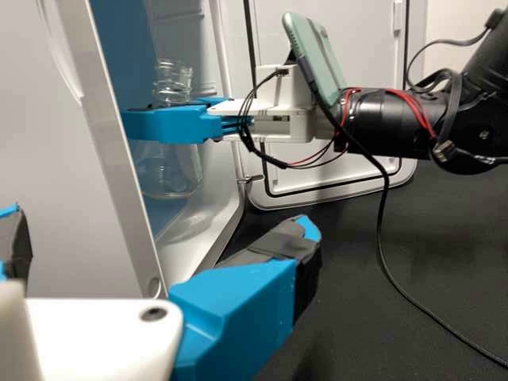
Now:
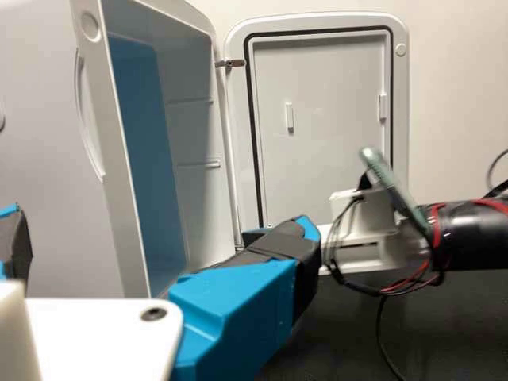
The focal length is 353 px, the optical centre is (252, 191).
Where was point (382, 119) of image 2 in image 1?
[396, 31]
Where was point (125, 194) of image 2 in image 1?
[111, 120]
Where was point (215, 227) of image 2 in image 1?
[215, 160]
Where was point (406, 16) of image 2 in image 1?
out of view
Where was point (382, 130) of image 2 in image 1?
[395, 43]
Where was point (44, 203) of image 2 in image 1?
[19, 133]
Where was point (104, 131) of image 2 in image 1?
[76, 42]
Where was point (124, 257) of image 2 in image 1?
[117, 191]
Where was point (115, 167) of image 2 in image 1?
[94, 87]
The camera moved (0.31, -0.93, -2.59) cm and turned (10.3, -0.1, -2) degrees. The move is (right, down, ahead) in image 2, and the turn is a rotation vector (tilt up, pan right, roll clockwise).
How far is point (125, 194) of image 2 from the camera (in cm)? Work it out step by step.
In image 1: (111, 120)
Lens distortion: small
With the camera's turn undone = (111, 120) rotated by (-10.3, 0.1, 2) degrees = (116, 180)
Disparity in y = 180 - 194 = -14 px
Pixels from centre = 180 - 191 = -11 px
Depth = (focal length × move down - pixels from centre × move ahead) / disparity = (353 × (-0.93) - (-11) × (-2.59)) / (-14) = (-328.29 - 28.49) / (-14) = -356.78 / (-14) = 25.5 cm
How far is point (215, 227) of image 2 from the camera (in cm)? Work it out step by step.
In image 1: (215, 160)
Lens distortion: small
With the camera's turn undone = (215, 160) rotated by (-10.3, 0.1, 2) degrees = (216, 222)
Disparity in y = 222 - 227 = -5 px, too small to triangulate
Depth ≈ 50.5 cm
